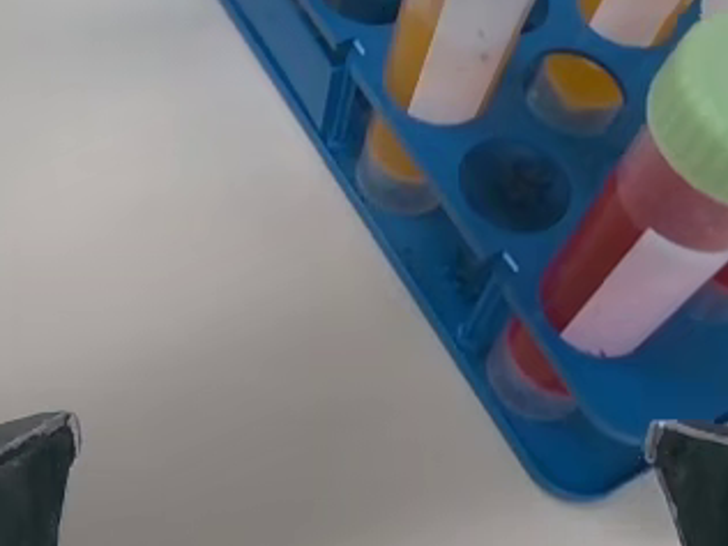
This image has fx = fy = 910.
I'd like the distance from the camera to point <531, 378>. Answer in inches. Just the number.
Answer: 9.2
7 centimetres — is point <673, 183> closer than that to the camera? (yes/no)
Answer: No
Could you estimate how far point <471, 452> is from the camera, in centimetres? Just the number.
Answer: 24.0
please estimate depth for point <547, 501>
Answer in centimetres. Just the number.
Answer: 23.7
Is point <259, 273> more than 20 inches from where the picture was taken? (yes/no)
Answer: No
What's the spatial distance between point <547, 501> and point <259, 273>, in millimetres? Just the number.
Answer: 99
